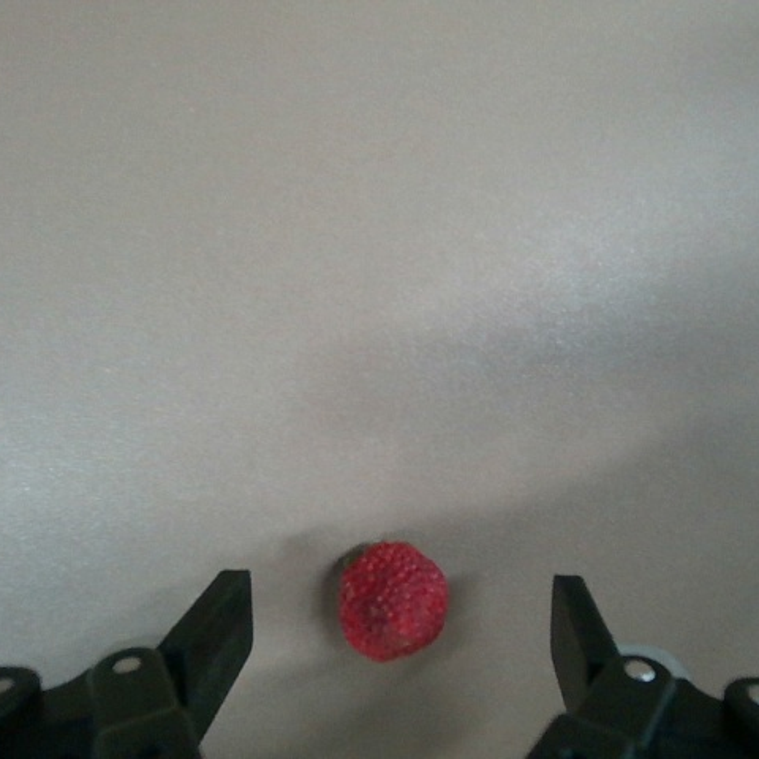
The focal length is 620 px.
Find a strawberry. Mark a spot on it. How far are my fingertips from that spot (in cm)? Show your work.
Where the fingertips would meet: pixel (401, 618), depth: about 16.4 cm
Strawberry: pixel (394, 592), depth: about 16.3 cm
Forward = object depth - fingertip depth = 16.3 - 16.4 = -0.1 cm
Right of the fingertips: about -0.2 cm
Down from the fingertips: about -0.7 cm
Total distance = sqrt(forward^2 + right^2 + down^2) = sqrt((-0.1)^2 + (-0.2)^2 + (-0.7)^2) = 0.7 cm
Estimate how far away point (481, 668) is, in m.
0.189
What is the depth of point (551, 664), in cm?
19.3
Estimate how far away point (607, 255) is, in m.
0.206
